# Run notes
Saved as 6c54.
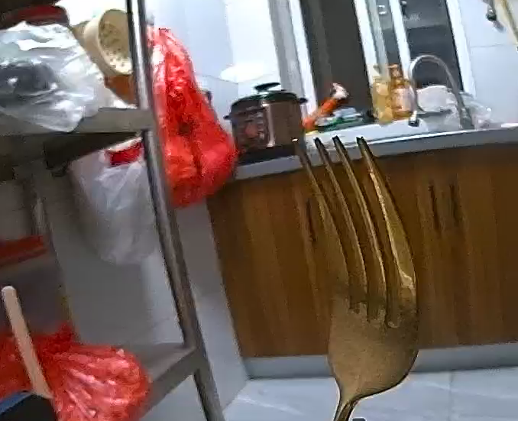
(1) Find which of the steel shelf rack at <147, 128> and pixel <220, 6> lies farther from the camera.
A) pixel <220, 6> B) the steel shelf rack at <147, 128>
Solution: A
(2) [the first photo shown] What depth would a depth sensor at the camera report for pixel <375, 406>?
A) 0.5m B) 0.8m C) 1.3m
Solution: C
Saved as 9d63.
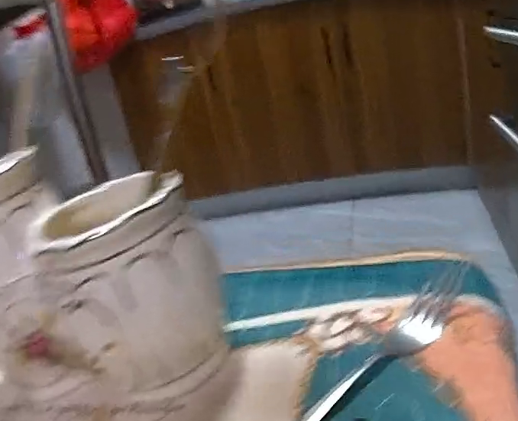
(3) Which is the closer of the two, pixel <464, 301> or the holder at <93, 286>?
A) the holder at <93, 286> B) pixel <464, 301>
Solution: A
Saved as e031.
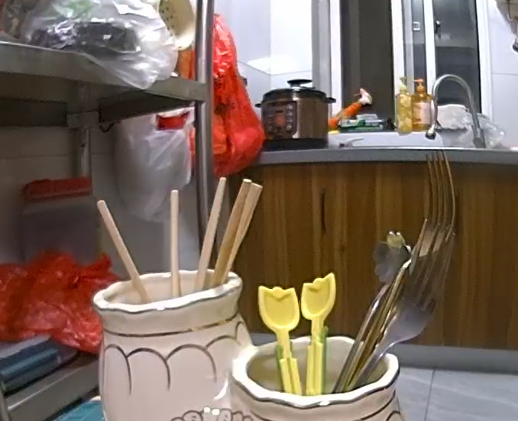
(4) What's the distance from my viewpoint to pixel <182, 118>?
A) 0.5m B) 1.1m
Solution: B
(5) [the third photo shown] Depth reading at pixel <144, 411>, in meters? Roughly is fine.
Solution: 0.2m.
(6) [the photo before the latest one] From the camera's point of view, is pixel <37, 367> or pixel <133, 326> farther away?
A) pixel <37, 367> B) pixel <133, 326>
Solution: A
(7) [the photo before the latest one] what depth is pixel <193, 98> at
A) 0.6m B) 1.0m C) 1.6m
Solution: C
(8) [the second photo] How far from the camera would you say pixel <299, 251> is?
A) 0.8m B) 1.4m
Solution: B
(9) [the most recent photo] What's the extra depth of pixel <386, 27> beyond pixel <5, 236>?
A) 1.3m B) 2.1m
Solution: A
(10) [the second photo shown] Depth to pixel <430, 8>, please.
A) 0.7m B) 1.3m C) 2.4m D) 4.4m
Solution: B
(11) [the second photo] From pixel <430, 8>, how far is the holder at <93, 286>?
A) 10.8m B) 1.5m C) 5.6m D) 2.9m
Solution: B
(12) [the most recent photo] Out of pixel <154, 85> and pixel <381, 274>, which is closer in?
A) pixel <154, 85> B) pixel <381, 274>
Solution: B
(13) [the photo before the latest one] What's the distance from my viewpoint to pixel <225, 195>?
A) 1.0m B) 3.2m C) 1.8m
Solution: C
